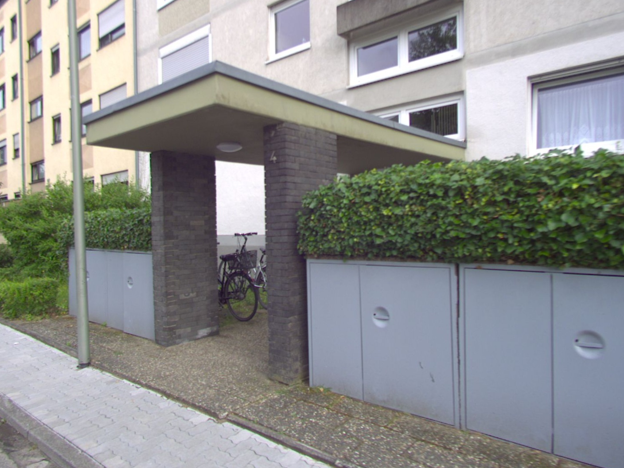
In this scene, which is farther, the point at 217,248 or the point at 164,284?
the point at 217,248

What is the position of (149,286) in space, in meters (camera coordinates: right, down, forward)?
(-2.01, 0.63, 5.36)

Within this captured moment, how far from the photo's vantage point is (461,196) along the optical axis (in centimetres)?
297

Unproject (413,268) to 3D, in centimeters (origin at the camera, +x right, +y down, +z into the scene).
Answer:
(73, 24, 324)

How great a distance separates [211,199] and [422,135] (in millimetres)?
2833

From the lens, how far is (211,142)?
4.54 m

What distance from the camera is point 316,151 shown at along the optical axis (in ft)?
13.6

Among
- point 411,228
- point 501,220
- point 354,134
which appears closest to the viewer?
point 501,220

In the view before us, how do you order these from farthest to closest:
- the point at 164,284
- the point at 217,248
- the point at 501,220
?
the point at 217,248, the point at 164,284, the point at 501,220

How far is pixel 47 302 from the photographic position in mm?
6905

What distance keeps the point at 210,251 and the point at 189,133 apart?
175 cm

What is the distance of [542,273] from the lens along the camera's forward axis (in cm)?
269

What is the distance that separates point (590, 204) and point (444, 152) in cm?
406

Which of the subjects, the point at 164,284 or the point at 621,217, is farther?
the point at 164,284

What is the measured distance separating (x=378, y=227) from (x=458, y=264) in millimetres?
628

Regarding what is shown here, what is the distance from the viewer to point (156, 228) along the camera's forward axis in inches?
199

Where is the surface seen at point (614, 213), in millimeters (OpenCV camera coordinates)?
(1579, -103, 2403)

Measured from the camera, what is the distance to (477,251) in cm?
287

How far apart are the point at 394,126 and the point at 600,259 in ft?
10.2

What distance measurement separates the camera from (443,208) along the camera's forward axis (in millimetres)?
2996

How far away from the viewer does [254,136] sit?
4404 millimetres

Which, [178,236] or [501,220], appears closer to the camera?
[501,220]

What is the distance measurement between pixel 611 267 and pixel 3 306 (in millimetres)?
8320
